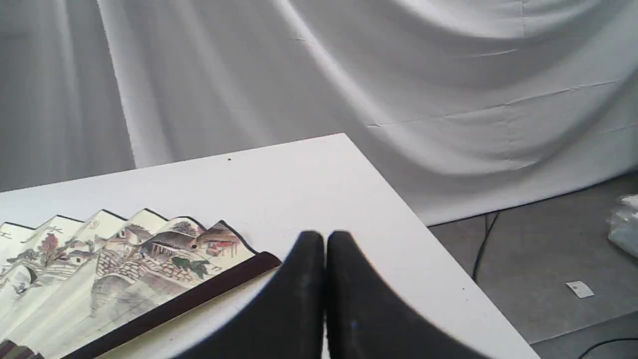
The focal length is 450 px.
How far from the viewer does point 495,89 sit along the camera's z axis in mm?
1471

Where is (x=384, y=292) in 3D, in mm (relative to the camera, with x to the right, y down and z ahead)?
(12, 25, 84)

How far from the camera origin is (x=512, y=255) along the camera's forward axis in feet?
5.411

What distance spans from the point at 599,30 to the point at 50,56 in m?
1.623

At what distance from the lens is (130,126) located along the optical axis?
1173mm

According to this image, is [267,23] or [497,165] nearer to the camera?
[267,23]

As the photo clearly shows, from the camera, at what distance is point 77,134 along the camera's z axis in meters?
1.234

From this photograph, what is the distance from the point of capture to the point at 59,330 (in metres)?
0.376

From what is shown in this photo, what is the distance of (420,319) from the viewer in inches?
2.94

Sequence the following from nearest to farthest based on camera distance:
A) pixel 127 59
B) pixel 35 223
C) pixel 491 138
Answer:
pixel 35 223, pixel 127 59, pixel 491 138

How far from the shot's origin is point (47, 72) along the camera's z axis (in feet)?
3.867

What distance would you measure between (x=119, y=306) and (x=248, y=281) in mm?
111

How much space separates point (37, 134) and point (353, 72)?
87.1cm

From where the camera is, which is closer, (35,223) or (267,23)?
(35,223)

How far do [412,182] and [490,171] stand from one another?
317 millimetres

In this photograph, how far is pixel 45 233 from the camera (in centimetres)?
50.5

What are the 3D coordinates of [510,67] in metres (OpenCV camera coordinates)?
(0.596, -0.285, 1.451)

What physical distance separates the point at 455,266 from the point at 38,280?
0.391 meters

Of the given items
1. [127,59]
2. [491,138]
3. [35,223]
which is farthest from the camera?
[491,138]

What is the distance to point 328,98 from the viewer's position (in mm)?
1287

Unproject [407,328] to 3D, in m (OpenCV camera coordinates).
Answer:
(0.013, 0.026, 0.070)

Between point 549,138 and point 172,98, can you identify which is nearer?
point 172,98

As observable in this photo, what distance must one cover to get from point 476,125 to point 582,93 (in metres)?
0.406
